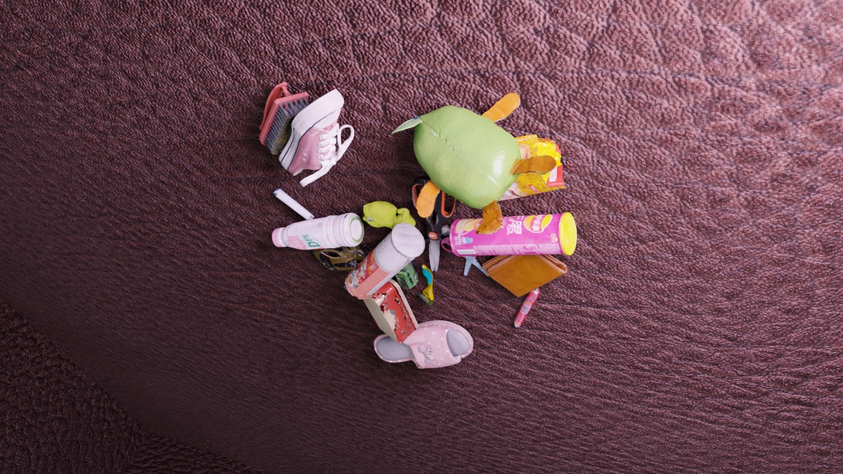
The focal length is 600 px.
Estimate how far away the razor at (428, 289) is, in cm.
128.5
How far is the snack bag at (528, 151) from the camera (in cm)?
96.4
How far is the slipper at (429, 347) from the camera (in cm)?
144.0
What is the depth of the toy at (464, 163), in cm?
88.6
